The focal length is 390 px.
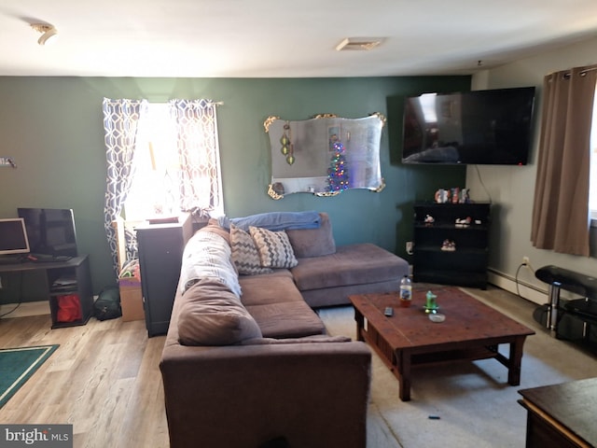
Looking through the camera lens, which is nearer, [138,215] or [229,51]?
[229,51]

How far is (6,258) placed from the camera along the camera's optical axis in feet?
11.8

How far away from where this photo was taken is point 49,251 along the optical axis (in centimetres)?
360

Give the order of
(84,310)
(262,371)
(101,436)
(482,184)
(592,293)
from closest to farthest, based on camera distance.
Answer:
(262,371) → (101,436) → (592,293) → (84,310) → (482,184)

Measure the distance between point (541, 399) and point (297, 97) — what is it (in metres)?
3.55

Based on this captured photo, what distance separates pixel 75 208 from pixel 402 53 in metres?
3.45

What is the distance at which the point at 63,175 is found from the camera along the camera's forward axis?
150 inches

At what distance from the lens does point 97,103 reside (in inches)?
149

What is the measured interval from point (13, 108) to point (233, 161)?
210 cm

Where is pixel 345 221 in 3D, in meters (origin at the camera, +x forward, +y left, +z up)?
(4.55, -0.56, 0.03)

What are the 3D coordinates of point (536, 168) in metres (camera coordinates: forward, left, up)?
(3.65, -2.25, 0.52)

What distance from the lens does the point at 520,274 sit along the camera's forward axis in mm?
3941

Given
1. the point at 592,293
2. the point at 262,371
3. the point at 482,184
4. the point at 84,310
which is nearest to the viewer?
the point at 262,371

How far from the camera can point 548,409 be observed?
4.79 feet

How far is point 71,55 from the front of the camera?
2945 mm

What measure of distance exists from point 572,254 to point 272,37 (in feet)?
9.93

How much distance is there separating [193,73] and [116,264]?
207cm

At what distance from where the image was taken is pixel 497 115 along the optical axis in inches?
150

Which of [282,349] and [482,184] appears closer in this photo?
[282,349]

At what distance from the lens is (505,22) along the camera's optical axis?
256 cm

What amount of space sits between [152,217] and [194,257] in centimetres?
115

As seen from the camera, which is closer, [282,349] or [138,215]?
[282,349]

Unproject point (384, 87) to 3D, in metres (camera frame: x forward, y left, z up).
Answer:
(4.39, -0.98, 1.55)
